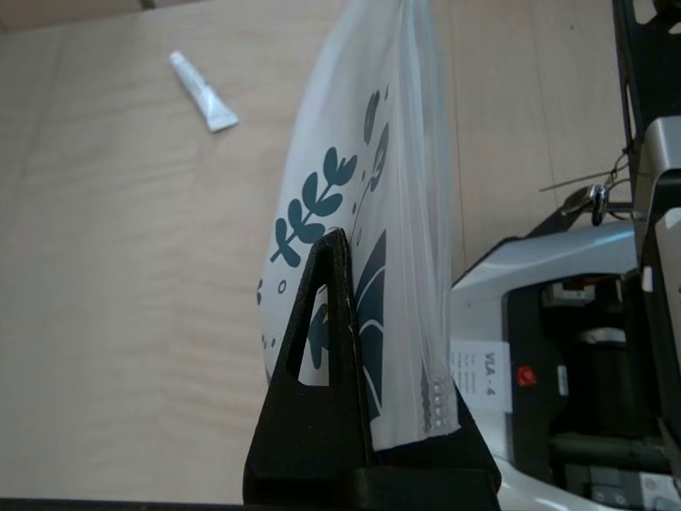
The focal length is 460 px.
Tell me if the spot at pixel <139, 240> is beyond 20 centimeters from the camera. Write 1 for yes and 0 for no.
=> 1
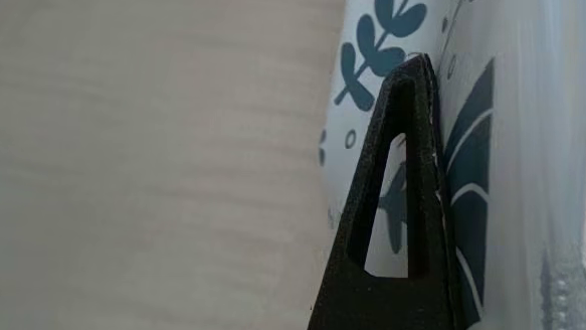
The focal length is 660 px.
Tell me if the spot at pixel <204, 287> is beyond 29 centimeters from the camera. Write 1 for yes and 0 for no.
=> 0
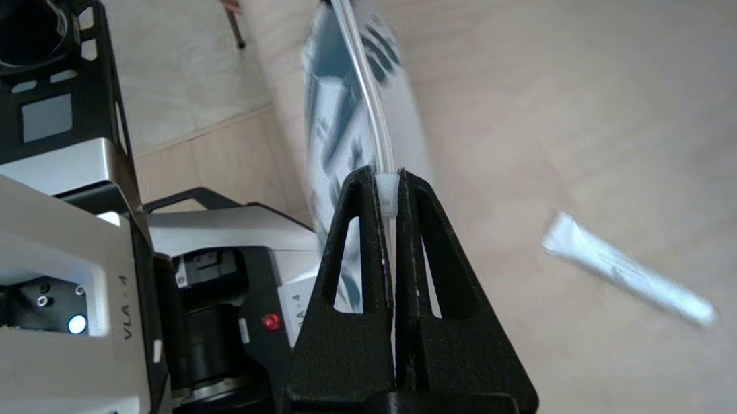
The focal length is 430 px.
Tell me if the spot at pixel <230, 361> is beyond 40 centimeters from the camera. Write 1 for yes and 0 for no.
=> 1
